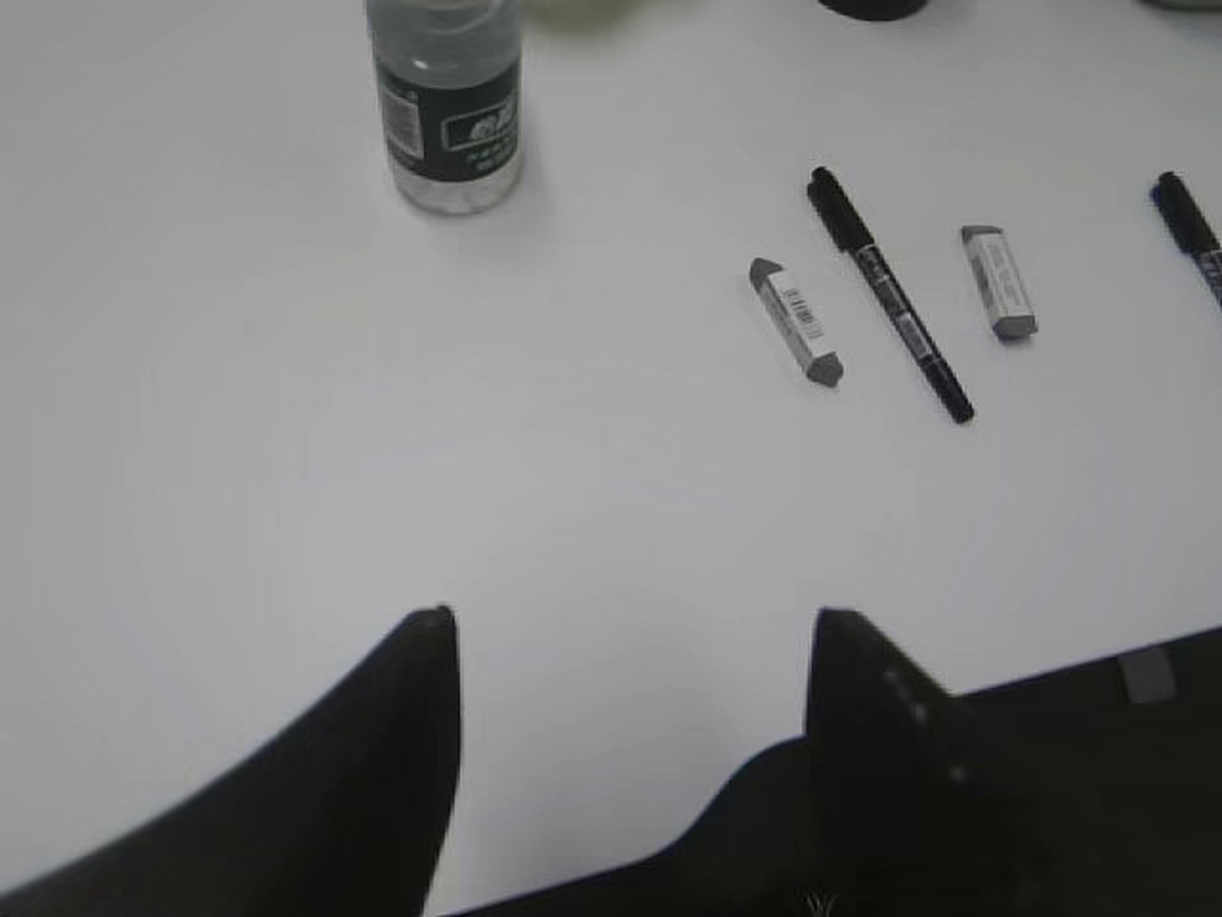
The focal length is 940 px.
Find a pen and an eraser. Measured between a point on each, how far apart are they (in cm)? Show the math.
Pen: at (888, 293), depth ≈ 41.9 cm
Eraser: at (797, 321), depth ≈ 39.9 cm
Difference across the image ≈ 4.7 cm
Depth difference = 41.9 - 39.9 = 2.0 cm
Distance = √(difference across the image² + depth difference²) = √(4.7² + 2.0²) = 5.1 cm
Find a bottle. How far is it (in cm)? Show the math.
Position in the image: (445, 107)
Edges: (380, 108), (519, 106)
Apparent span = √((519 - 380)² + (108 - 106)²) = 139 px
True span ≈ 5.6 cm
Depth = focal length × true span / apparent span = 940 × 5.6 / 139 = 37.9 cm
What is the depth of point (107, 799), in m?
0.309
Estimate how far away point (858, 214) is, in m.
0.438
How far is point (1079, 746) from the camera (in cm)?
34.6
